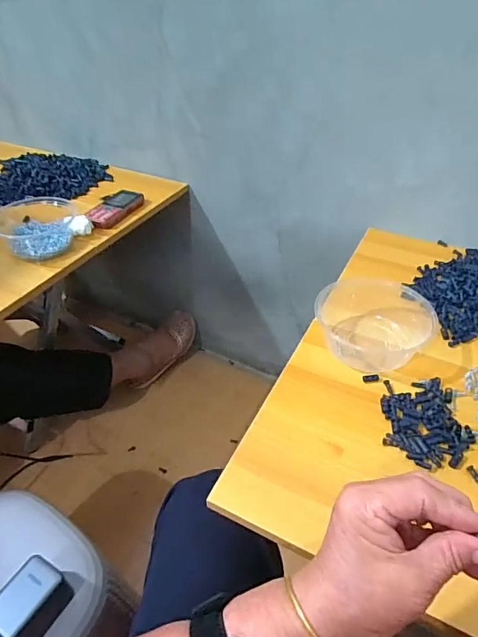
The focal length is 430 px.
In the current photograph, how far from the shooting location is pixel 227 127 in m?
0.81

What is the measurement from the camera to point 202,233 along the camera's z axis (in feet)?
3.25

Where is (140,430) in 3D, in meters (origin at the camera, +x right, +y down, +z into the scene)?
(-0.234, 0.266, 1.036)

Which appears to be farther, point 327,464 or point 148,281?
point 148,281

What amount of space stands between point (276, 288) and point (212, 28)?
506 mm

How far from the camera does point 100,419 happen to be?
101.9 cm

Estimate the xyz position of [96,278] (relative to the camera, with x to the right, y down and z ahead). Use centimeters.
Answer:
(-44.8, -12.6, 136.0)

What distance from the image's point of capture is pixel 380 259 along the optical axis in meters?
0.70

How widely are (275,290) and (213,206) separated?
0.764 feet

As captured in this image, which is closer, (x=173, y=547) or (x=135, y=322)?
(x=173, y=547)

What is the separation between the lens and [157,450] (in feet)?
3.41

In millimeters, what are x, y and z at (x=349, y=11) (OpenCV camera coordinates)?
(157, -436, 616)

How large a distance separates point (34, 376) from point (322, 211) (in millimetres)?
700

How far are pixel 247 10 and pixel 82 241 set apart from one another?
0.45m

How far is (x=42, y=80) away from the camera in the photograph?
949 mm

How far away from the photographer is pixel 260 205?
2.866 ft

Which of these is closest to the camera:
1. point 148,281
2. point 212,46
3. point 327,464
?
point 327,464

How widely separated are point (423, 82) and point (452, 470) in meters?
0.53

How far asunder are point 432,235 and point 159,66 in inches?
22.65

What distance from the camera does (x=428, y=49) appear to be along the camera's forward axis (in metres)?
0.59

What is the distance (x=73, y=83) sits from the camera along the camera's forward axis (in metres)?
0.92

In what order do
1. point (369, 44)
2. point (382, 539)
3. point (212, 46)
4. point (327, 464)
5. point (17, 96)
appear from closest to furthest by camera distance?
point (382, 539) < point (327, 464) < point (369, 44) < point (212, 46) < point (17, 96)

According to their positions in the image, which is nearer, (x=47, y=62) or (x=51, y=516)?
(x=51, y=516)
